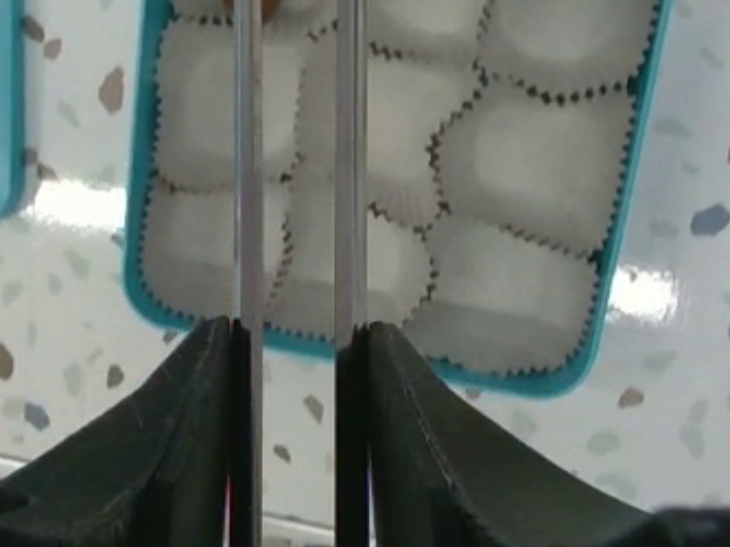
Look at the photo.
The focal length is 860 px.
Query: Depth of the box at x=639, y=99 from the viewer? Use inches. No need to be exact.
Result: roughly 12in
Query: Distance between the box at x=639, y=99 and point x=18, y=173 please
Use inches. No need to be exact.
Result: roughly 11in
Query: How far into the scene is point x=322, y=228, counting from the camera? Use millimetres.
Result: roughly 359mm
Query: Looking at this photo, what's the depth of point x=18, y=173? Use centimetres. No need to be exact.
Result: roughly 39cm
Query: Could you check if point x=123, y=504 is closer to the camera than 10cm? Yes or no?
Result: yes
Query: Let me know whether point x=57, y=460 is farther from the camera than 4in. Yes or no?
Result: no
